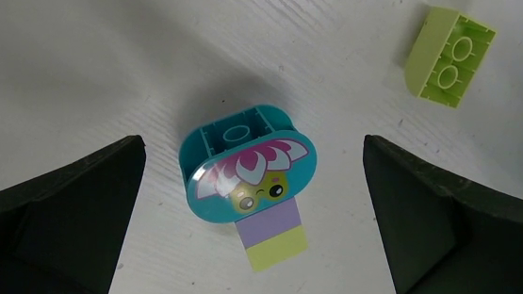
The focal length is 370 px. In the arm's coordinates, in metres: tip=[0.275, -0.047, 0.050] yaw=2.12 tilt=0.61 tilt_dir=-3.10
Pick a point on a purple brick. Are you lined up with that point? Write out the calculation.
Purple brick: pixel (280, 218)
Spot straight below the gripper: (227, 108)
Gap right in the picture: about 0.019 m
Gap up in the picture: about -0.050 m
Picture right, in the arm's axes = (cos(yaw), sin(yaw)) = (cos(2.12), sin(2.12)) = (-0.522, 0.853)
Picture up, in the arm's axes = (-sin(yaw), cos(yaw)) = (-0.853, -0.522)
Move = gap right * picture right + gap up * picture up = 0.019 * (-0.522, 0.853) + (-0.050) * (-0.853, -0.522) = (0.033, 0.042) m
Goal = tip + move = (0.275, -0.047) + (0.033, 0.042) = (0.308, -0.005) m
Length of the move = sqrt(0.033^2 + 0.042^2) = 0.053 m
Lined up (within 0.02 m)? 0.053 >= 0.02, so no
